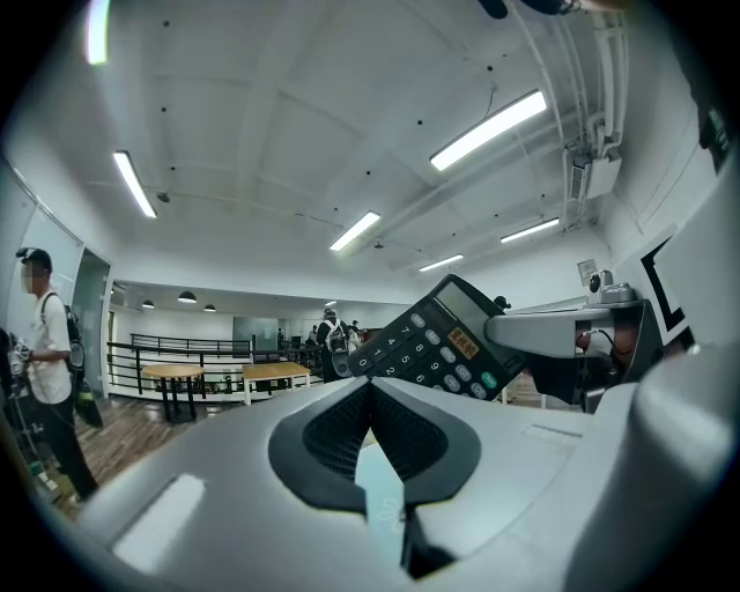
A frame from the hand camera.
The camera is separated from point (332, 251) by 439 cm.
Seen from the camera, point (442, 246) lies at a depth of 428 cm.
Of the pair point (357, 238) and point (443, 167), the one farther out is point (357, 238).
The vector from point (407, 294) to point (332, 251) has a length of 295 cm.
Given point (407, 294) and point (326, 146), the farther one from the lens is point (407, 294).
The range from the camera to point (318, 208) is 304 cm.
